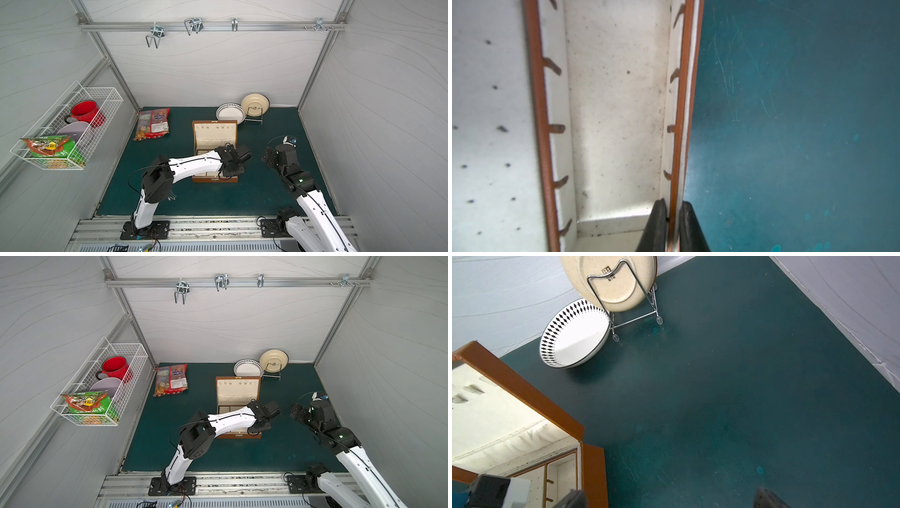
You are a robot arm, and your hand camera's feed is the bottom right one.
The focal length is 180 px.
1. Is the box at [596, 492] within a radius of 52 cm around the gripper fingertips?
yes
